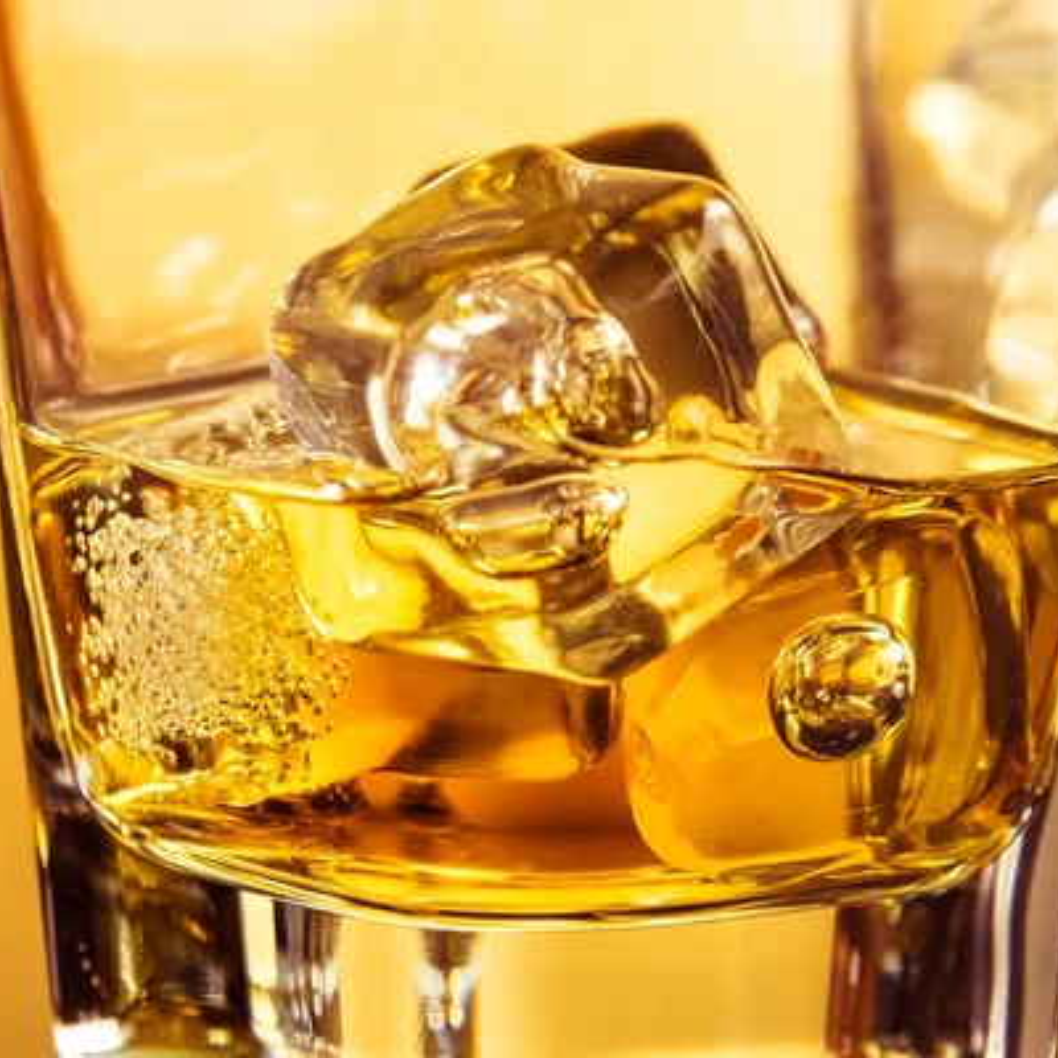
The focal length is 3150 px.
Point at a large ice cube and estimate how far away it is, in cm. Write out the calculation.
Position in the image: (551, 416)
Opposite edges: (302, 448), (826, 390)
Apparent size = sqrt((826 - 302)**2 + (448 - 390)**2) = 527 px
Actual size ~ 3.5 cm
Distance from the camera = focal length * actual size / apparent size = 3150 * 3.5 / 527 = 20.9 cm
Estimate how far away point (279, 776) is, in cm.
21.5
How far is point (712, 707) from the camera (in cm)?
21.0
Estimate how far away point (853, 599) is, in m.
0.212
